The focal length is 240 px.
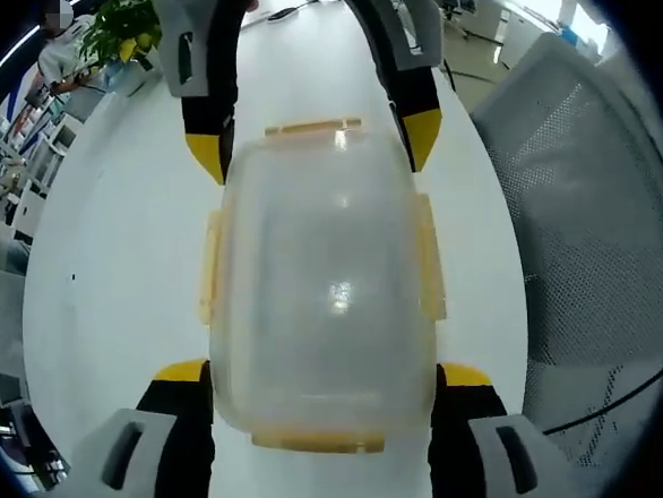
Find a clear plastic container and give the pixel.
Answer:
(325, 285)

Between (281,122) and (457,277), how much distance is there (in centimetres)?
23.6

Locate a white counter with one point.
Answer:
(114, 256)

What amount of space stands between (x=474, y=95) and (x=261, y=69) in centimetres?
173.7

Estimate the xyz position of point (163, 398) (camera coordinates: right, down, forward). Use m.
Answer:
(-0.059, 0.053, 0.056)

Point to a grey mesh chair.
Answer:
[584,212]

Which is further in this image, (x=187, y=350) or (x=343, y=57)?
(x=343, y=57)

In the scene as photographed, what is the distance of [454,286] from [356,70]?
300mm

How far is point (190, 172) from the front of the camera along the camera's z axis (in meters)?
0.230

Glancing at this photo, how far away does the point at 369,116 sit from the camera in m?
0.229

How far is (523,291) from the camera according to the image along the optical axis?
15.8cm

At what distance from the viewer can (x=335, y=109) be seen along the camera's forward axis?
23.7 centimetres

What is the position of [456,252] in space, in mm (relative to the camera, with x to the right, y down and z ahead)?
(101, 3, 175)

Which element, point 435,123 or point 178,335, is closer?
point 435,123

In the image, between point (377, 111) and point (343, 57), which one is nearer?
point (377, 111)

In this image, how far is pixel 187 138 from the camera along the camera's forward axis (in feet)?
0.322

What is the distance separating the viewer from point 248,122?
24.5cm

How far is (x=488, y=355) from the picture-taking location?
0.146m

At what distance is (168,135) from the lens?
26.6 centimetres

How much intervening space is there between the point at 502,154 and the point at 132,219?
45.1cm
